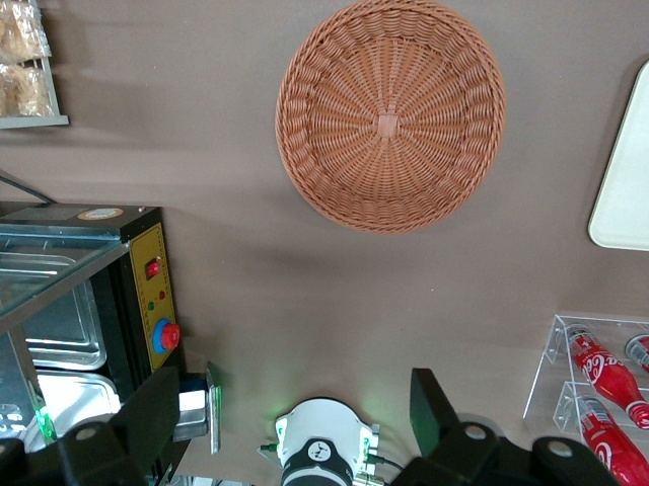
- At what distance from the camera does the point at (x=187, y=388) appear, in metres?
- About 0.700 m.
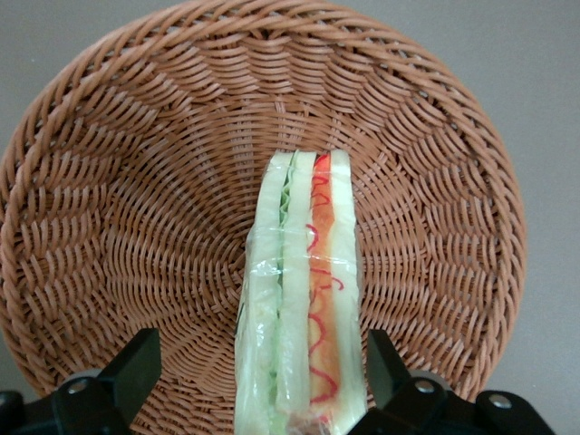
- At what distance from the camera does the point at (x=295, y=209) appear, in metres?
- About 0.177 m.
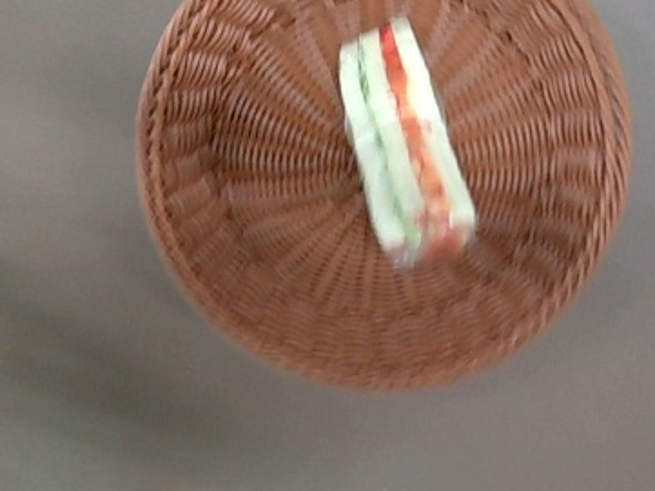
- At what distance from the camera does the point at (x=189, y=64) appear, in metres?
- About 0.425 m.
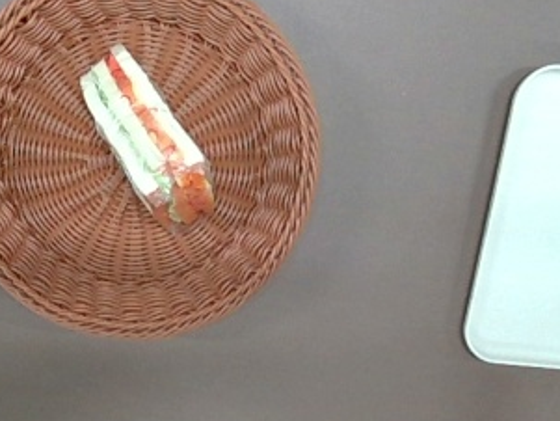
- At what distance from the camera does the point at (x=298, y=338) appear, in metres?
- About 0.665 m.
